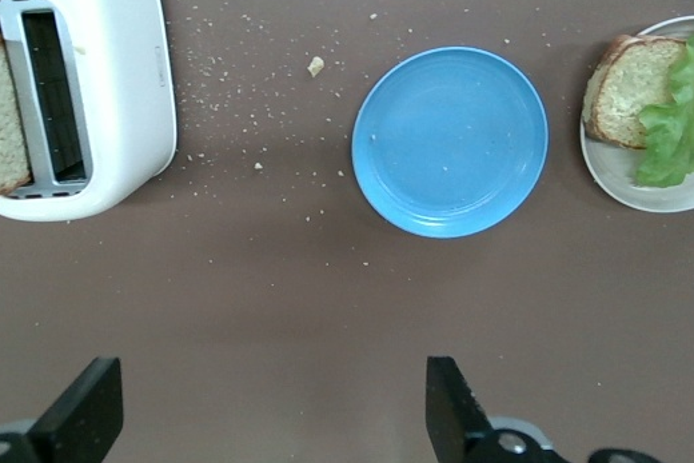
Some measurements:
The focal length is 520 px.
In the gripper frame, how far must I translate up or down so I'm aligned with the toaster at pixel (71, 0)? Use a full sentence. In the eye-in-hand camera, the up/down gap between the gripper's aim and the toaster is 16.5 centimetres up.
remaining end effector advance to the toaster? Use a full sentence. The along-axis distance from the fingertips to the toaster works out to 21.2 centimetres.
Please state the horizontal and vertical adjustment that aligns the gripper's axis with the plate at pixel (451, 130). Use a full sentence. In the gripper frame, pointing the fingers straight at the plate at pixel (451, 130) calls for a shift of 15.8 centimetres to the right and 7.3 centimetres up.
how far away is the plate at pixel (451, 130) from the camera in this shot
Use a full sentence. The z-distance from the camera to the plate at pixel (451, 130) is 53.6 centimetres.
